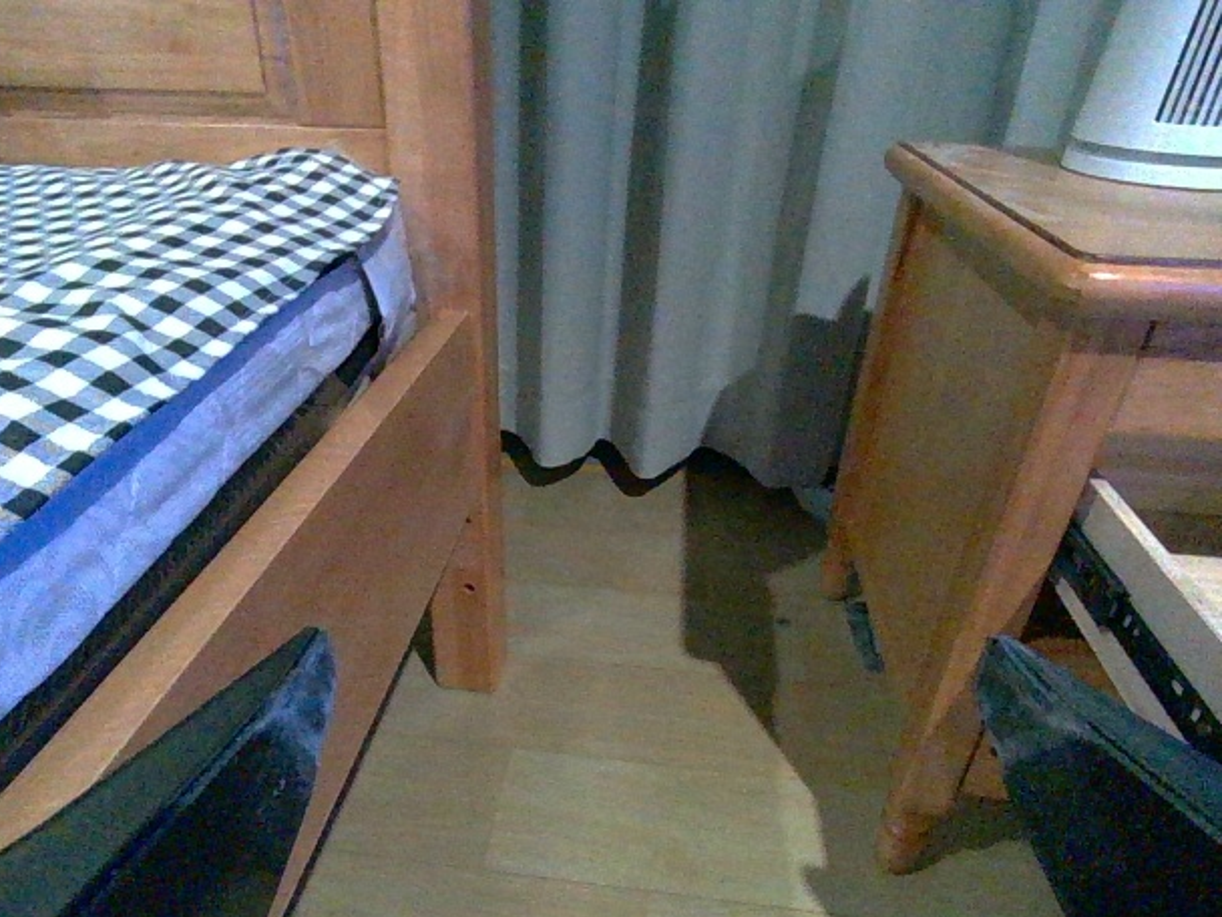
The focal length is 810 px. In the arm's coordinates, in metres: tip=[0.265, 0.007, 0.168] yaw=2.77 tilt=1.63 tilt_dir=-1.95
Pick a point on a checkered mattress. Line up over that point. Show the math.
Checkered mattress: pixel (93, 290)
Going straight down, the gripper lands: below the picture
Offset right in the picture ≈ -0.186 m
Offset up in the picture ≈ 0.215 m
Picture right, in the arm's axes = (cos(yaw), sin(yaw)) = (cos(2.77), sin(2.77)) = (-0.932, 0.363)
Picture up, in the arm's axes = (-sin(yaw), cos(yaw)) = (-0.363, -0.932)
Move = offset right × picture right + offset up × picture up = -0.186 × (-0.932, 0.363) + 0.215 × (-0.363, -0.932) = (0.095, -0.268) m
Goal = tip + move = (0.265, 0.007) + (0.095, -0.268) = (0.360, -0.261) m
Length of the move = √(0.095² + (-0.268)²) = 0.284 m
Already lined up (within 0.02 m)? 0.284 ≥ 0.02, so no
